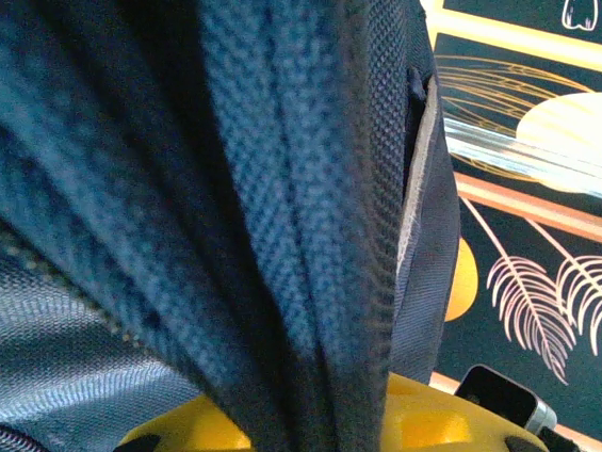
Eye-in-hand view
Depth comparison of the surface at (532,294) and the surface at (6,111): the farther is the surface at (532,294).
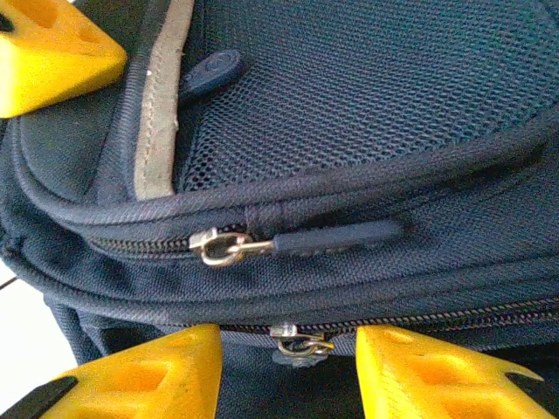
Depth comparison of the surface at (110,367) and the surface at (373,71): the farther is the surface at (373,71).
